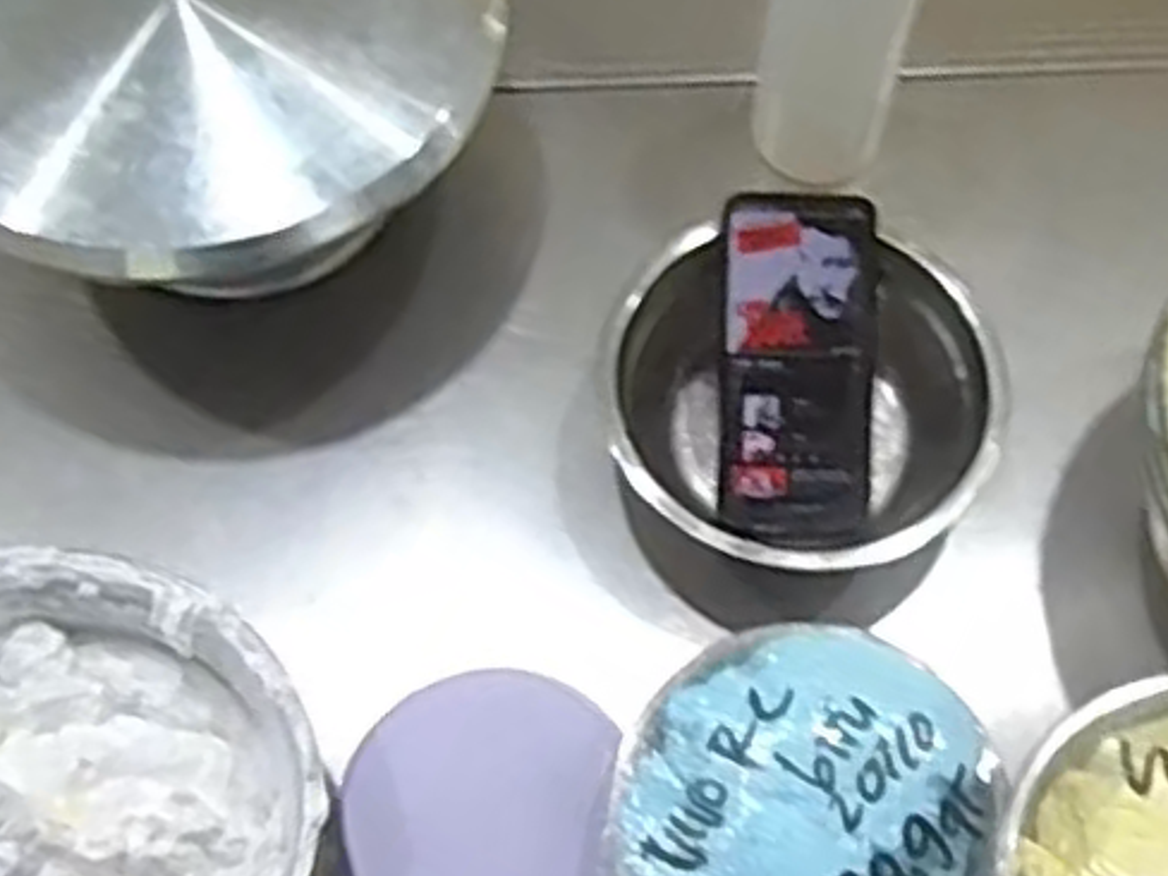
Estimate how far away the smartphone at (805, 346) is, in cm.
70.3
